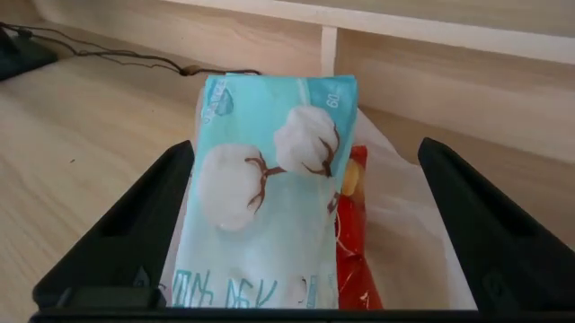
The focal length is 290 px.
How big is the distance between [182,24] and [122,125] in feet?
0.835

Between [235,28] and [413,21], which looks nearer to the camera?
[413,21]

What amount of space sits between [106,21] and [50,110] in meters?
0.327

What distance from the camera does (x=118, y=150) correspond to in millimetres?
430

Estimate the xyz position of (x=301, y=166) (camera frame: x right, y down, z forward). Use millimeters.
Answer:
(7, 3, 156)

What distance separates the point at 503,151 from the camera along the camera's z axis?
0.407 metres

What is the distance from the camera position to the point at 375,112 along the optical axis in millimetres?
460

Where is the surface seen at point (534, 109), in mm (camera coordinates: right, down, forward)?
(297, -62, 354)

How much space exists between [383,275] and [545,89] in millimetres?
285

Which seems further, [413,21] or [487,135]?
[487,135]

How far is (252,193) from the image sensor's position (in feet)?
0.495

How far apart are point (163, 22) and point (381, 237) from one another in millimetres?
603

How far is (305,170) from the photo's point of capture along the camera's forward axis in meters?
0.156

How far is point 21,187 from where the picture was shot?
379 millimetres

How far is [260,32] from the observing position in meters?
0.507

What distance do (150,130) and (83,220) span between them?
0.561 feet

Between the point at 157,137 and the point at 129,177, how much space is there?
0.274 ft

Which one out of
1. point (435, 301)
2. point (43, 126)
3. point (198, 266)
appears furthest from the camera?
point (43, 126)

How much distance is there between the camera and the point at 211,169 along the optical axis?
0.507ft

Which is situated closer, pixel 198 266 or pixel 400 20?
pixel 198 266

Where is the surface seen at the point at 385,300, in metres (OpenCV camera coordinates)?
(0.092, 0.132, 0.275)

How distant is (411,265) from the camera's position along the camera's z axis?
29.8cm

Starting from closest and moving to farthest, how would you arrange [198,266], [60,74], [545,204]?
[198,266] → [545,204] → [60,74]
